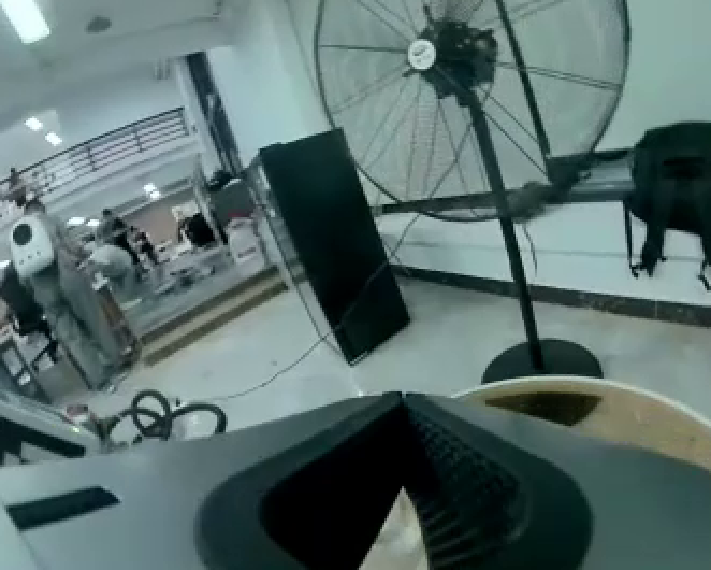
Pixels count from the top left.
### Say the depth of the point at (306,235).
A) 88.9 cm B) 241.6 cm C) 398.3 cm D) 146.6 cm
D

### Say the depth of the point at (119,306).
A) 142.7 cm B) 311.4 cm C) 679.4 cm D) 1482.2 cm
B

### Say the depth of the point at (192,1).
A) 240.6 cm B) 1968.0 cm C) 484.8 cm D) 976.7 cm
A

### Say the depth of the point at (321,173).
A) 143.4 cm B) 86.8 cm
A

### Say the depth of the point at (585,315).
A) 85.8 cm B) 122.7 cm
B

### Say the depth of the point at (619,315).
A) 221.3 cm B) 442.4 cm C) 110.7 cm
C

